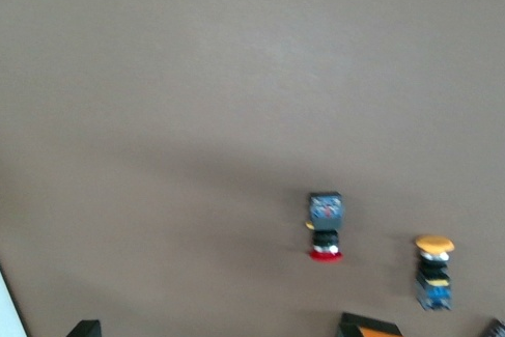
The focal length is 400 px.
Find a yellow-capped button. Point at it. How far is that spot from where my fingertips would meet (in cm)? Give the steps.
Where the fingertips would meet: pixel (222, 333), depth ≈ 16.4 cm
Yellow-capped button: pixel (435, 245), depth ≈ 45.4 cm
Ahead = object depth − fingertip depth = 45.4 − 16.4 = 29.0 cm
Right of the fingertips ≈ 22.2 cm
Down from the fingertips ≈ 0.6 cm
Straight-line distance = √(ahead² + right² + down²) = √(29.0² + 22.2² + 0.6²) = 36.5 cm
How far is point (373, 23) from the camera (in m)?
0.432
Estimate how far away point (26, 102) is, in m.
0.478
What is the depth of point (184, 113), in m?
0.467
